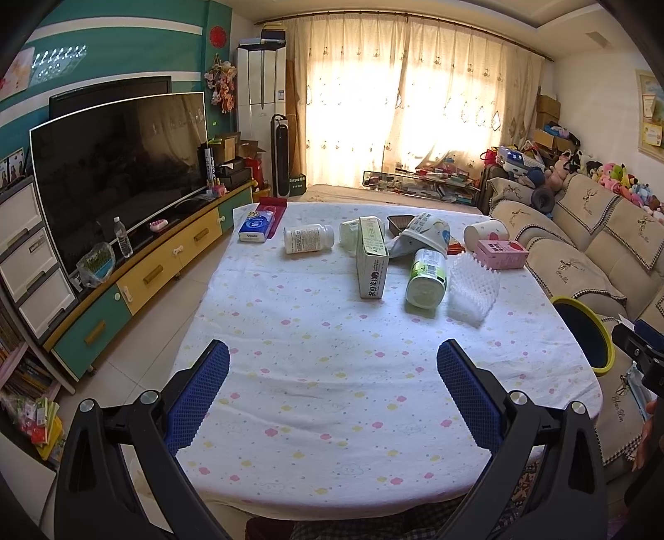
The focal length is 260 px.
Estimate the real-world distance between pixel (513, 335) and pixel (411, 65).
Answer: ~2.93 meters
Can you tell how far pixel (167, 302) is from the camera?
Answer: ~1.38 meters
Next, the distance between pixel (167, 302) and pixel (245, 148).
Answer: ~1.53 meters
